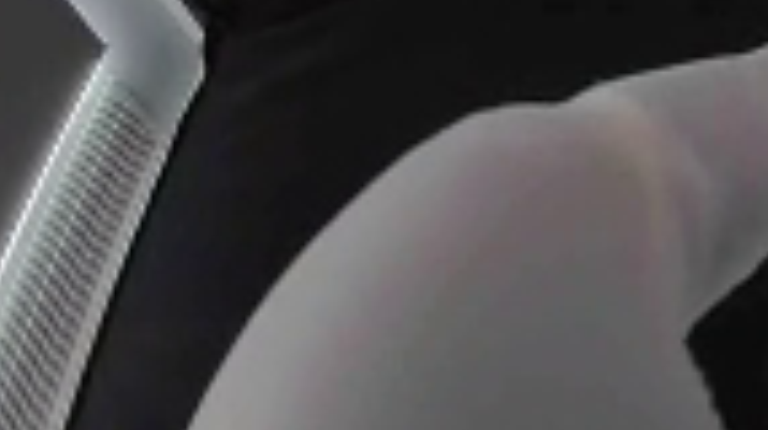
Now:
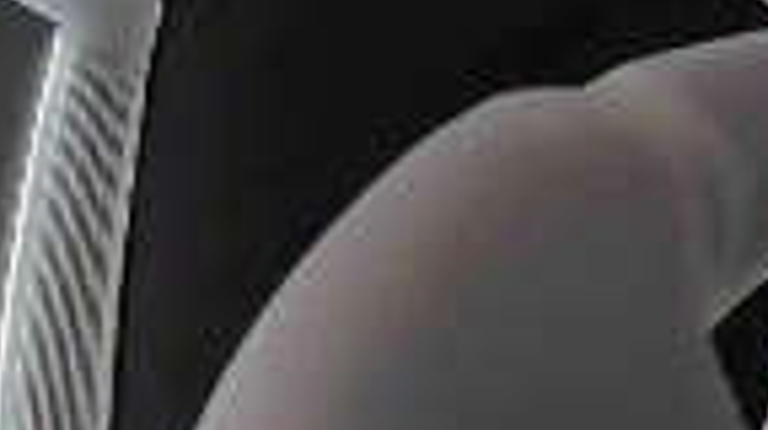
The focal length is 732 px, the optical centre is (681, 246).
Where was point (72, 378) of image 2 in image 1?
[33, 388]
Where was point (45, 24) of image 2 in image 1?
[94, 42]
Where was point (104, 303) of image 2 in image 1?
[81, 330]
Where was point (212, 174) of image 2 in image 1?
[221, 261]
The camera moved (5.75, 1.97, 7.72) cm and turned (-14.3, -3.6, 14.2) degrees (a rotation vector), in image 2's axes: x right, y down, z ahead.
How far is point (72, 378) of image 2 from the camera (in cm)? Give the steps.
Same point in image 1: (33, 388)
Lens distortion: too large to triangulate
Depth ≈ 105.7 cm
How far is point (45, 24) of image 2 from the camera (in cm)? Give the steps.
Same point in image 1: (94, 42)
Lens distortion: too large to triangulate
Depth ≈ 108.9 cm
